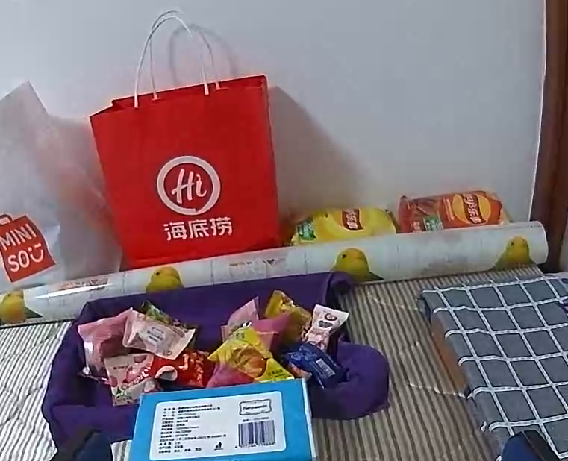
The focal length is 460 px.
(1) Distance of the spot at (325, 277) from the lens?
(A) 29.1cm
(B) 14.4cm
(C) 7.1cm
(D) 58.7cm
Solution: D
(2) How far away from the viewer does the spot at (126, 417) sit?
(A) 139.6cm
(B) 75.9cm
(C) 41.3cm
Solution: C
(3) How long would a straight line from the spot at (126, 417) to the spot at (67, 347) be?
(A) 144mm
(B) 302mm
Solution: A
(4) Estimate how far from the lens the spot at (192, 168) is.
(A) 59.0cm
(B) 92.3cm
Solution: A
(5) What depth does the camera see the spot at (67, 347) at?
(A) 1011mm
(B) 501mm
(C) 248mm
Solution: B
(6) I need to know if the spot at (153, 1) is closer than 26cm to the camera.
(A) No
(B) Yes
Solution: A
